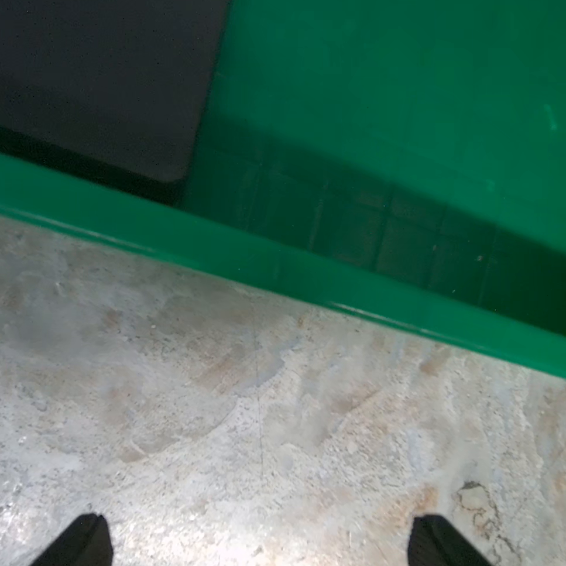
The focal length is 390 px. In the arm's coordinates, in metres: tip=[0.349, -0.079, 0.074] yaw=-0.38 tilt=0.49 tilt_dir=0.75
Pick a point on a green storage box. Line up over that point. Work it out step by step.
Green storage box: pixel (514, 153)
Spot straight below the gripper: (226, 437)
Offset right in the image ≈ 0.128 m
Offset up in the image ≈ 0.113 m
Image right, in the arm's axes = (cos(yaw), sin(yaw)) = (cos(-0.38), sin(-0.38)) = (0.929, -0.371)
Image up, in the arm's axes = (-sin(yaw), cos(yaw)) = (0.371, 0.929)
Move = offset right · image right + offset up · image up = 0.128 · (0.929, -0.371) + 0.113 · (0.371, 0.929) = (0.161, 0.057) m
Target = tip + move = (0.349, -0.079) + (0.161, 0.057) = (0.510, -0.022) m
Distance to move = √(0.161² + 0.057²) = 0.171 m
Lined up already (within 0.02 m)? 0.171 ≥ 0.02, so no
